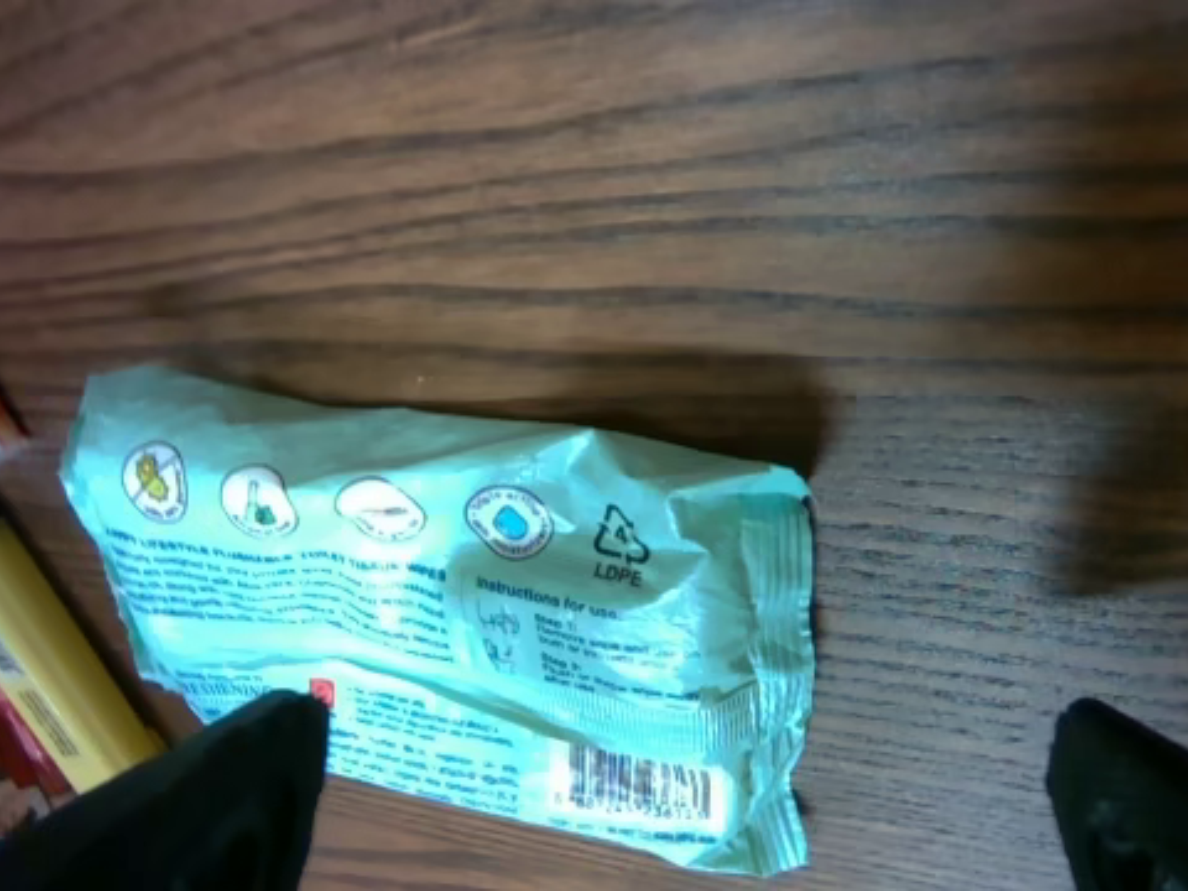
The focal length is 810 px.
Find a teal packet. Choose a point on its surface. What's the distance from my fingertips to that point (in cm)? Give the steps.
Where the fingertips would meet: at (689, 737), depth ≈ 9.5 cm
Teal packet: at (525, 585), depth ≈ 11.5 cm
Forward = object depth − fingertip depth = 11.5 − 9.5 = 2.0 cm
Right of the fingertips ≈ -2.3 cm
Down from the fingertips ≈ -1.4 cm
Straight-line distance = √(forward² + right² + down²) = √(2.0² + (-2.3)² + (-1.4)²) = 3.4 cm
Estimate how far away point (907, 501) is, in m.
0.111
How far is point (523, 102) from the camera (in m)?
0.106
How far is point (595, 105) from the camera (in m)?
0.103
